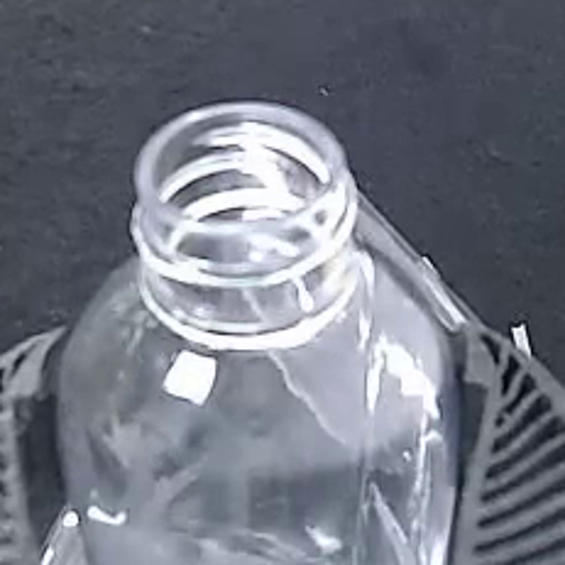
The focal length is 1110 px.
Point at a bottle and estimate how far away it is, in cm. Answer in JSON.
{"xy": [258, 380], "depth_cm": 10.9}
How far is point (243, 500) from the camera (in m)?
0.113
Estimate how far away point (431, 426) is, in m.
0.114
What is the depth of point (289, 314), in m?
0.107
